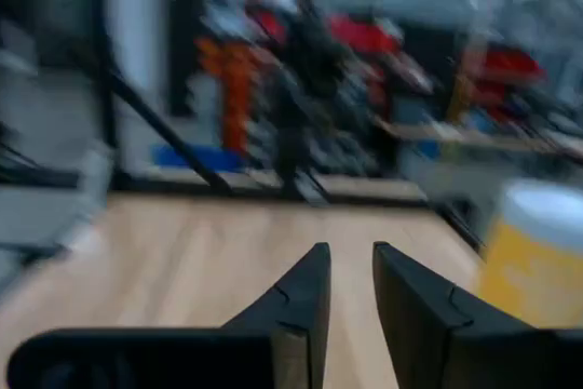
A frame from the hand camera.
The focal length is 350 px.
The off-center distance of the yellow bin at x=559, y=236 from the gripper centerline is 8 inches right.
To be level with the yellow bin, the gripper must still advance 7 inches.
